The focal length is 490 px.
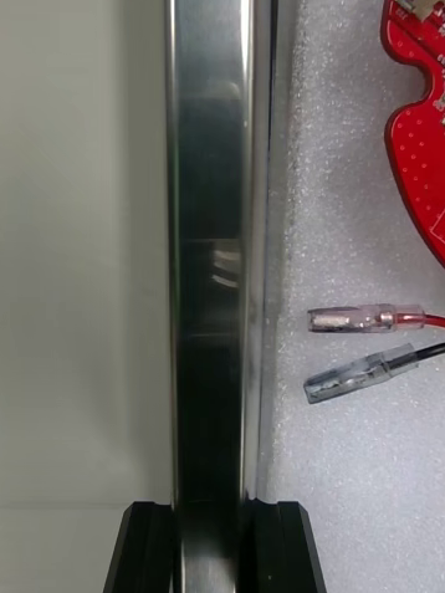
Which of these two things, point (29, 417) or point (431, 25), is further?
point (29, 417)

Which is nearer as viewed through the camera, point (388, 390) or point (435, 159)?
point (435, 159)

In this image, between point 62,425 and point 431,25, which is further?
point 62,425

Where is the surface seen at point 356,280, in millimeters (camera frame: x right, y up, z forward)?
(26, 3, 95)

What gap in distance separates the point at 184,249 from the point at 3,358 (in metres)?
0.051

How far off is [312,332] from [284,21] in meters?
0.056

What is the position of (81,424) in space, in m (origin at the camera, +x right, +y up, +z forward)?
(-0.029, -0.027, 0.103)

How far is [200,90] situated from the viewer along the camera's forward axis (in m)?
0.062

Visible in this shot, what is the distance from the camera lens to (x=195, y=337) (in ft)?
0.239

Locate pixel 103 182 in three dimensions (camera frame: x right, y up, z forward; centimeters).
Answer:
(-2.1, 2.0, 8.7)

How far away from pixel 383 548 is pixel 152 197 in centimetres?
9.6

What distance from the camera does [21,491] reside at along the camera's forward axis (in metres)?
0.108

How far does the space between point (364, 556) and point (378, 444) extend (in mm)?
30

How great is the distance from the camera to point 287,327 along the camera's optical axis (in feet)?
0.315

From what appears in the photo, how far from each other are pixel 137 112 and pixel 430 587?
12.8 centimetres

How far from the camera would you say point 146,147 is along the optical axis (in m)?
0.085

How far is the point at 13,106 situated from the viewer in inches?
3.20

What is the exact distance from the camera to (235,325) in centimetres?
7.2

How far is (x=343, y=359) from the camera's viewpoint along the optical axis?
10.0 centimetres

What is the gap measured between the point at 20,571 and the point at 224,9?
4.90 inches

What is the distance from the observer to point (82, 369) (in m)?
0.099
